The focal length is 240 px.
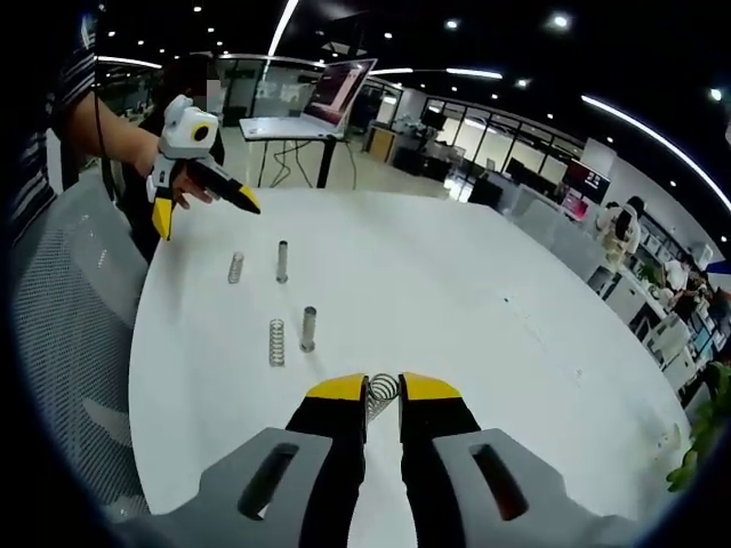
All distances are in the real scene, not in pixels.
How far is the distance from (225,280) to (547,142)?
5767mm

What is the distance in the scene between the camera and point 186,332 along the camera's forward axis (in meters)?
0.202

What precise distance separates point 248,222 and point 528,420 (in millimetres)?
555

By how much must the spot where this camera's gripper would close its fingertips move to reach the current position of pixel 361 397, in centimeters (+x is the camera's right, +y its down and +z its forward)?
(-0.9, -1.3, -4.1)

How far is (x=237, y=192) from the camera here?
0.289 m

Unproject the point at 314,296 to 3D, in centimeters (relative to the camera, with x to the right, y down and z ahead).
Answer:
(-7.9, 3.3, 30.9)

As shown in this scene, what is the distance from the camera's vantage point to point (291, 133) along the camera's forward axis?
1.721 feet

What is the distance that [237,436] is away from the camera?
0.471ft

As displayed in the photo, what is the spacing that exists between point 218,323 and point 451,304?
333 mm

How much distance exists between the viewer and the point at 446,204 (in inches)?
33.56

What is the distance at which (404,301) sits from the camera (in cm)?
34.8

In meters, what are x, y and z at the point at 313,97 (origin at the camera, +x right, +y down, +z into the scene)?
(-0.223, -0.632, 0.698)

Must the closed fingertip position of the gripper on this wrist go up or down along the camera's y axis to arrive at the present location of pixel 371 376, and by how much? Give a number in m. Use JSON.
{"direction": "down", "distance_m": 0.048}

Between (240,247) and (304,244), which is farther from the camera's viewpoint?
(304,244)

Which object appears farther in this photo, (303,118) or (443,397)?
(303,118)

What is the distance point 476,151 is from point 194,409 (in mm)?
5876

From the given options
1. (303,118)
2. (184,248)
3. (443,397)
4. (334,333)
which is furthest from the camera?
(303,118)

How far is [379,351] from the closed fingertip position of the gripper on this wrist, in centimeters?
14.5

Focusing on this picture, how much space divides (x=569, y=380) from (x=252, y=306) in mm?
501

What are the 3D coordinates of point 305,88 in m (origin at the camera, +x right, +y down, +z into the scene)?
(-1.535, -4.047, 4.091)

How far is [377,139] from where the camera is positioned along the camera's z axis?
441.8cm

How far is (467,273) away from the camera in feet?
1.546

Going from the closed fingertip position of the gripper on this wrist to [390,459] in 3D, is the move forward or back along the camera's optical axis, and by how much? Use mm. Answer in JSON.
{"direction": "forward", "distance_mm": 40}

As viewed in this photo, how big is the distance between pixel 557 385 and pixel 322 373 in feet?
1.166

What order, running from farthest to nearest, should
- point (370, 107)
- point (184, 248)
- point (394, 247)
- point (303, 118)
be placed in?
point (370, 107) > point (303, 118) > point (394, 247) > point (184, 248)

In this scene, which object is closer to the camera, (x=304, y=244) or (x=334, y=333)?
(x=334, y=333)

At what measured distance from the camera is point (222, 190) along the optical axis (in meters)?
0.277
